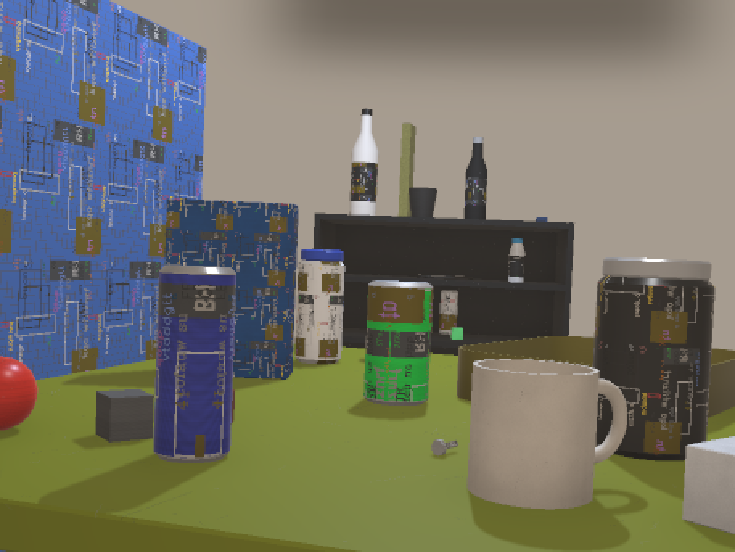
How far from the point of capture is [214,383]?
0.60 m

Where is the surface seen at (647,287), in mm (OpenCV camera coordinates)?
(211, 9, 660)

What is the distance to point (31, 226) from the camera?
43.60 inches

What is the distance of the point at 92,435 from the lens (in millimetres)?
675

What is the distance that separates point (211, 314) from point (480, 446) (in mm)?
199

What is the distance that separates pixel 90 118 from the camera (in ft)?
3.98

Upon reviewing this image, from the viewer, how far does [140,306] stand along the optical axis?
1349mm

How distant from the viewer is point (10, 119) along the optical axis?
106.5 centimetres

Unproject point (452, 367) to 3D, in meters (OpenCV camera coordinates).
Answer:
(0.117, 0.126, 1.203)

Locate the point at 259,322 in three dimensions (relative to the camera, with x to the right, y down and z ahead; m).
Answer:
(-0.125, 0.054, 1.020)

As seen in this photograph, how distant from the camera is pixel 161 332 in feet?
1.97

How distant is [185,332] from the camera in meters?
0.59

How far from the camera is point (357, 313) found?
2.75 meters

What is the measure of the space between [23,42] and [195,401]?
683 millimetres
